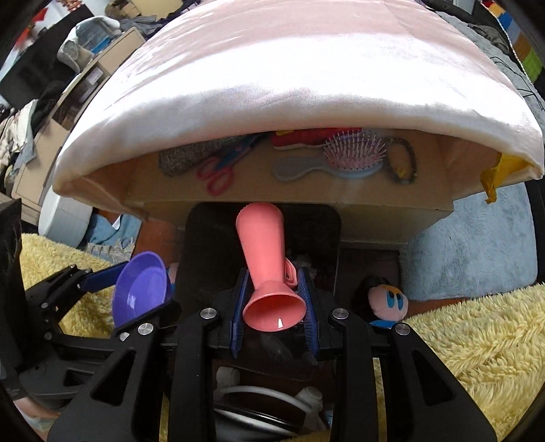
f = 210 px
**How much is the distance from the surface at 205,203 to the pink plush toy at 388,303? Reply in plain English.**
They're about 322 millimetres apart.

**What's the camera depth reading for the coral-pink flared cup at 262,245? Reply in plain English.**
118 millimetres, roughly.

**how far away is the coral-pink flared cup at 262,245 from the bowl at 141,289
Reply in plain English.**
About 123 millimetres apart.

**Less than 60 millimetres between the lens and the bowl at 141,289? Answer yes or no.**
no

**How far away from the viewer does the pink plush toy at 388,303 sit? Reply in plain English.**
Somewhere near 289 millimetres.

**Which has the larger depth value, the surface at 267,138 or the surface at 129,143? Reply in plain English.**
Looks like the surface at 267,138.

